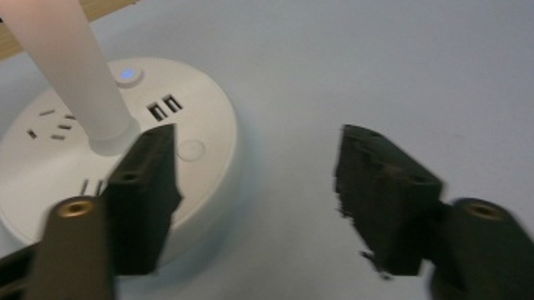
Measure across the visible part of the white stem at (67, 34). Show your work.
Real span ≈ 2.1 cm
Edges: (33, 60), (86, 21)
Span in pixels = √((86 - 33)² + (60 - 21)²) = 66 px
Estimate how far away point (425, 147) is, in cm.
17.3
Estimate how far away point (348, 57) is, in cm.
21.9
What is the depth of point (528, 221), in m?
0.15
